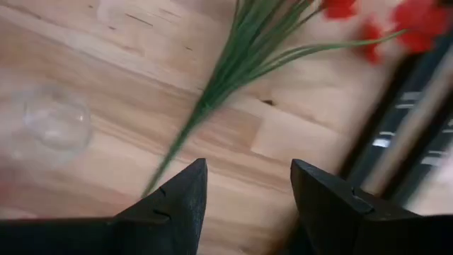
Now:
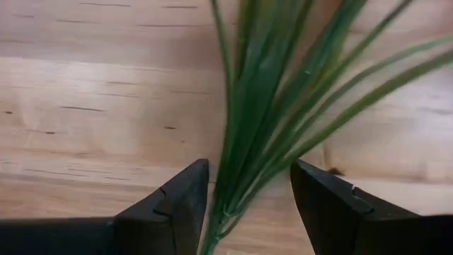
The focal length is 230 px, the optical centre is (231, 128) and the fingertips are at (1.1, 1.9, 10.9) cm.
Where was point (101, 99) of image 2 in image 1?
[153, 17]
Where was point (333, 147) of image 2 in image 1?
[273, 87]
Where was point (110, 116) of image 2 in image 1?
[155, 30]
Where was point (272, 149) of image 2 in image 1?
[243, 73]
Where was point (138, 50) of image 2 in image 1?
out of view
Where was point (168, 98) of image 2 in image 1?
[193, 30]
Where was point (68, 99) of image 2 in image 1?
[132, 10]
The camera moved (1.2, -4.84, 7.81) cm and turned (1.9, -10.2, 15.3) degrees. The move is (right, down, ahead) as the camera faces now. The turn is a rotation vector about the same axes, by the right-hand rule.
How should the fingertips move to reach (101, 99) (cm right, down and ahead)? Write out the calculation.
Match in image 1: (153, 17)
Lens distortion: small
With the camera's turn undone = (153, 17) rotated by (-1.9, 10.2, -15.3) degrees = (173, 49)
Shift in x = 173 - 101 = 72 px
Pixels from centre = 173 - 231 = -58 px
Depth = (focal length × move right - pixels from centre × move ahead) / shift = (230 × 1.2 - (-58) × 7.81) / 72 = (276 - (-452.98)) / 72 = 728.98 / 72 = 10.1 cm
Right of the camera = (x - centre x) × depth / focal length = (101 - 231) × 10.1 / 230 = -5.7 cm
Down from the camera = (y - centre y) × depth / focal length = (99 - 128) × 10.1 / 230 = -1.3 cm
Offset = (right, down, depth) - fingertips = (-5.7, -1.3, 10.1) - (1.1, 1.9, 10.9) = (-6.8, -3.2, -0.8) cm
Would the fingertips close on that exact spot? no
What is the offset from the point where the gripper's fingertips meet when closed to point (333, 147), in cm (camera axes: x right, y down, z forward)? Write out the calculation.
Match in image 1: (273, 87)
Lens distortion: small
With the camera's turn undone = (273, 87) rotated by (-1.9, 10.2, -15.3) degrees = (304, 78)
Shift in y = 78 - 147 = -69 px
Pixels from centre = 78 - 128 = -50 px
Depth = (focal length × move down - pixels from centre × move ahead) / shift = (230 × (-4.84) - (-50) × 7.81) / (-69) = (-1113.2 - (-390.5)) / (-69) = -722.7 / (-69) = 10.5 cm
Right of the camera = (x - centre x) × depth / focal length = (333 - 231) × 10.5 / 230 = 4.7 cm
Down from the camera = (y - centre y) × depth / focal length = (147 - 128) × 10.5 / 230 = 0.9 cm
Offset = (right, down, depth) - fingertips = (4.7, 0.9, 10.5) - (1.1, 1.9, 10.9) = (3.6, -1.0, -0.4) cm
Would the fingertips close on that exact spot? maybe
